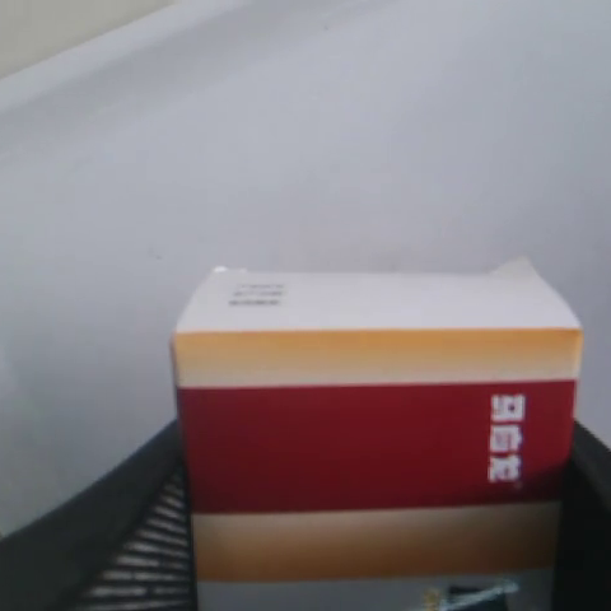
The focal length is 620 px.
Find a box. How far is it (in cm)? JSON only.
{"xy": [376, 423], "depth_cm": 9.0}
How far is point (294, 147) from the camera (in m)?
0.17
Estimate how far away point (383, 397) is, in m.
0.09
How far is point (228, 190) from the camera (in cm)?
17.3
